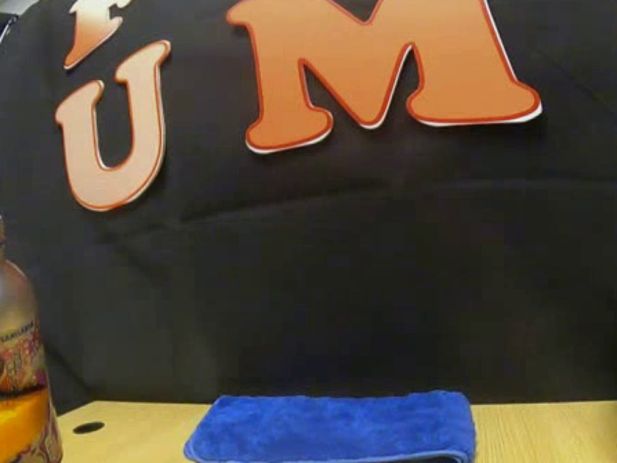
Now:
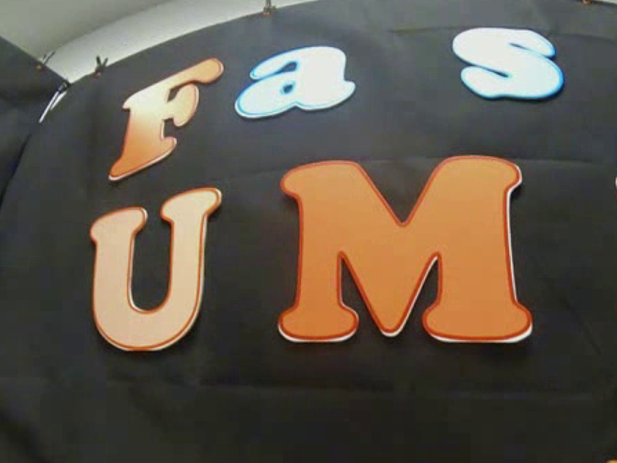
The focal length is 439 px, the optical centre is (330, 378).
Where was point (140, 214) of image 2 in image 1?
[96, 86]
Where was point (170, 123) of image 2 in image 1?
[114, 8]
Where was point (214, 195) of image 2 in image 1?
[162, 46]
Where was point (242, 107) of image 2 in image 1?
out of view
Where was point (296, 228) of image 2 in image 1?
[249, 50]
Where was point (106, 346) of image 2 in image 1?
[86, 212]
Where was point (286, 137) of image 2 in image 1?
out of view
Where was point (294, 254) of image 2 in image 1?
[252, 73]
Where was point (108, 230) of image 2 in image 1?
[69, 110]
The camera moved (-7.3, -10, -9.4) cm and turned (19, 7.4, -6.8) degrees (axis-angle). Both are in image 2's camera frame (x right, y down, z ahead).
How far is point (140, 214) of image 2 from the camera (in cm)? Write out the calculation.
Match in image 1: (96, 86)
Lens distortion: too large to triangulate
Depth by eye ≈ 79.9 cm
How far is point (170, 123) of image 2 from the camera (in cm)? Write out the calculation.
Match in image 1: (114, 8)
Lens distortion: too large to triangulate
Depth by eye ≈ 80.4 cm
